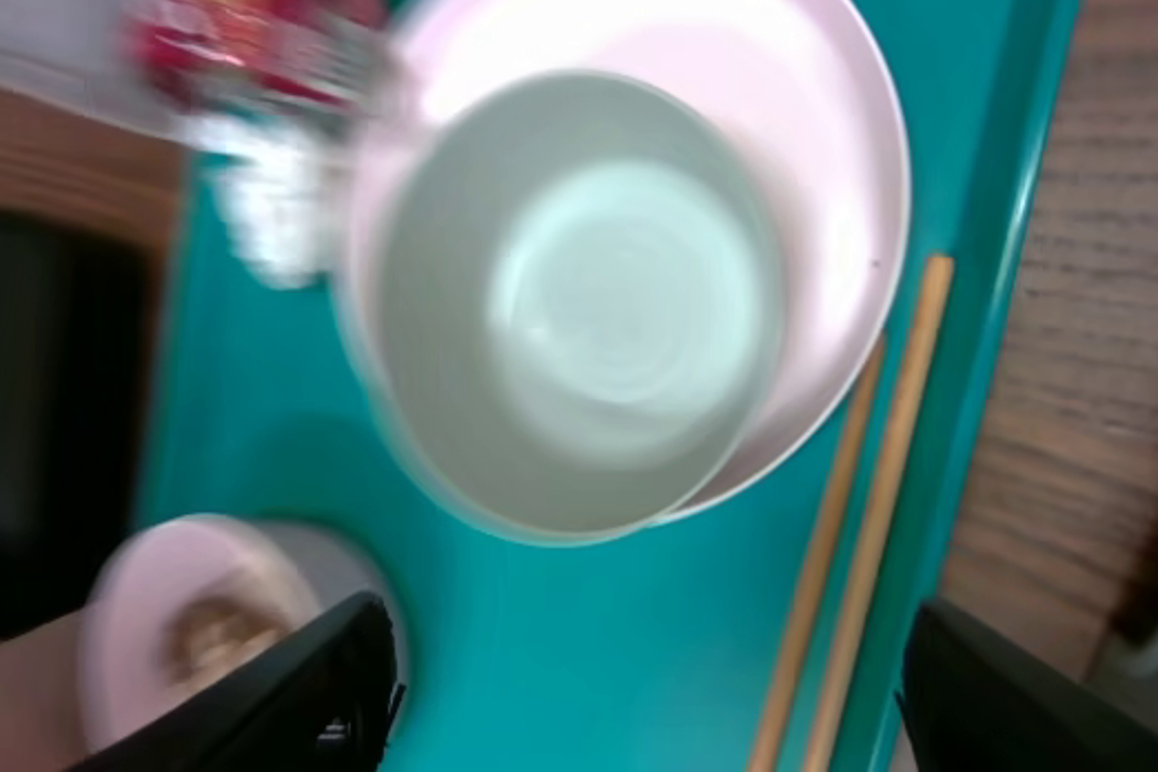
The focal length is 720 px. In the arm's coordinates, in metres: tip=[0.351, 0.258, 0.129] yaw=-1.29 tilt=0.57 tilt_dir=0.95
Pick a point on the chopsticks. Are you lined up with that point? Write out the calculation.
Chopsticks: pixel (868, 553)
Where the gripper would land: (806, 493)
Error right in the picture ≈ 0.017 m
Error up in the picture ≈ -0.015 m
Picture right, in the arm's axes = (cos(yaw), sin(yaw)) = (cos(-1.29), sin(-1.29)) = (0.277, -0.961)
Picture up, in the arm's axes = (-sin(yaw), cos(yaw)) = (0.961, 0.277)
Move = error right × picture right + error up × picture up = 0.017 × (0.277, -0.961) + (-0.015) × (0.961, 0.277) = (-0.010, -0.020) m
Target = tip + move = (0.351, 0.258) + (-0.010, -0.020) = (0.341, 0.238) m
Length of the move = √((-0.010)² + (-0.020)²) = 0.022 m
Lined up (within 0.02 m)? 0.022 ≥ 0.02, so no
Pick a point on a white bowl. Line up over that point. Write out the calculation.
White bowl: pixel (588, 287)
Where the gripper would land: (806, 493)
Error right in the picture ≈ -0.070 m
Error up in the picture ≈ 0.063 m
Picture right, in the arm's axes = (cos(yaw), sin(yaw)) = (cos(-1.29), sin(-1.29)) = (0.277, -0.961)
Picture up, in the arm's axes = (-sin(yaw), cos(yaw)) = (0.961, 0.277)
Move = error right × picture right + error up × picture up = -0.070 × (0.277, -0.961) + 0.063 × (0.961, 0.277) = (0.041, 0.085) m
Target = tip + move = (0.351, 0.258) + (0.041, 0.085) = (0.392, 0.343) m
Length of the move = √(0.041² + 0.085²) = 0.094 m
Lined up before moving (within 0.02 m)? 0.094 ≥ 0.02, so no
